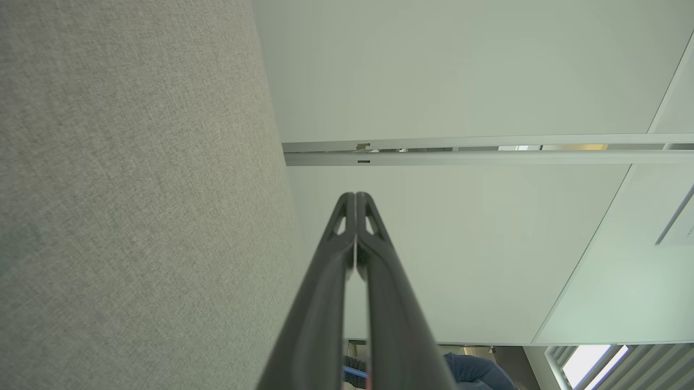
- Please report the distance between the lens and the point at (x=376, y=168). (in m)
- About 0.772 meters from the camera.
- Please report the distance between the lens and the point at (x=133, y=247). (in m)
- About 0.161 meters from the camera.
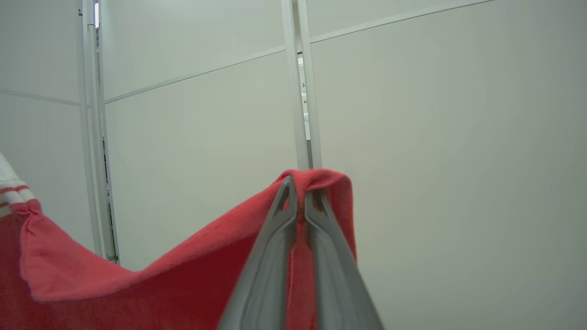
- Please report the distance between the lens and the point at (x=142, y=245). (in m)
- About 0.962 meters from the camera.
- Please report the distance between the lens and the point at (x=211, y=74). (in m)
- About 0.835 meters from the camera.
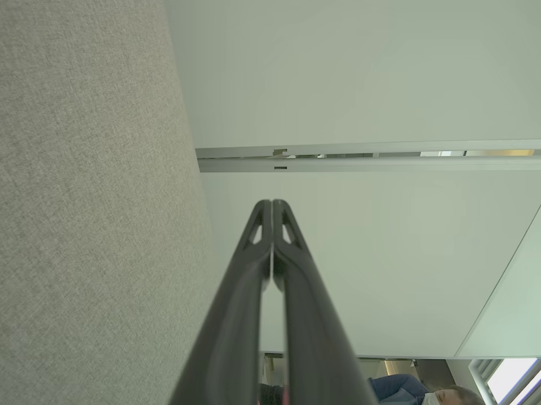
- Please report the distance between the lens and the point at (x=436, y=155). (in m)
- About 0.716 meters from the camera.
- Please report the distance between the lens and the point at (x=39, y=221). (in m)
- About 0.159 meters from the camera.
